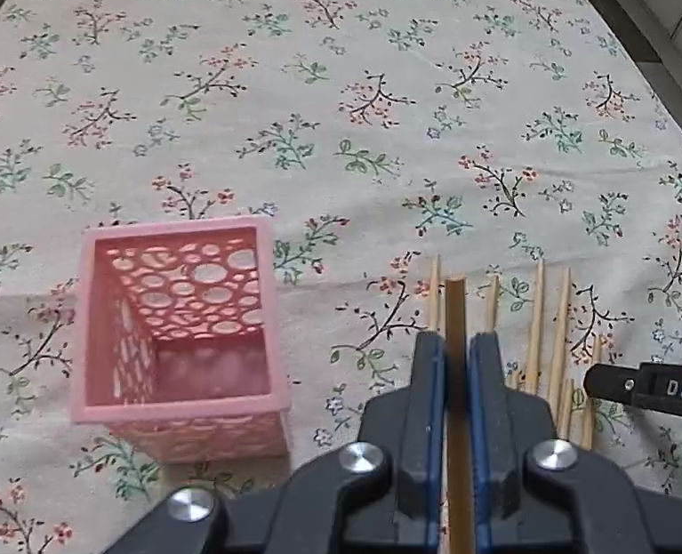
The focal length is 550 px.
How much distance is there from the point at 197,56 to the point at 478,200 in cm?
23.6

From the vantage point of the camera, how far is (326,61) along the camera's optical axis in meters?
0.39

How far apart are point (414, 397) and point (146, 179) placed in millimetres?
285

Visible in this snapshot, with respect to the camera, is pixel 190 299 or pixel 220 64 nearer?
pixel 190 299

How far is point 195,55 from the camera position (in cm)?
38.4

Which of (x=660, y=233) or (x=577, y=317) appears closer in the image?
(x=577, y=317)

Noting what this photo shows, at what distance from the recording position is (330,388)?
11.04 inches

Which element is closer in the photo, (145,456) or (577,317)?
(145,456)

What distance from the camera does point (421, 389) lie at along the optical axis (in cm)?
9.8

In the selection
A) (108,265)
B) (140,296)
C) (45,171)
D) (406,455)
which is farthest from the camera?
(45,171)

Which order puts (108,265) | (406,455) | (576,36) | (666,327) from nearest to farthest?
(406,455) → (108,265) → (666,327) → (576,36)

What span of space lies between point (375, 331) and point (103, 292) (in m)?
0.15

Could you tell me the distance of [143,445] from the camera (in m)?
0.22

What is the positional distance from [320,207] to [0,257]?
21.0 centimetres

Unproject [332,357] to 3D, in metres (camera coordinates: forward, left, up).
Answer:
(0.288, 0.005, -0.043)

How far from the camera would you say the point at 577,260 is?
322 mm

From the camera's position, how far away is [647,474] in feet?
0.83

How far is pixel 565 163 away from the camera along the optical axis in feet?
1.18

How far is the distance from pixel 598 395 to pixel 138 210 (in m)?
0.28

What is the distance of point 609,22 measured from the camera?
98.2 cm

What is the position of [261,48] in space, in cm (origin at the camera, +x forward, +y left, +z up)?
(39.1, 6.6, 17.1)

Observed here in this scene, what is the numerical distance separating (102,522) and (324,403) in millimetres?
134

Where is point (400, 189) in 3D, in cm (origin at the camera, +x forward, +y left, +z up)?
(33.9, -3.7, 5.5)
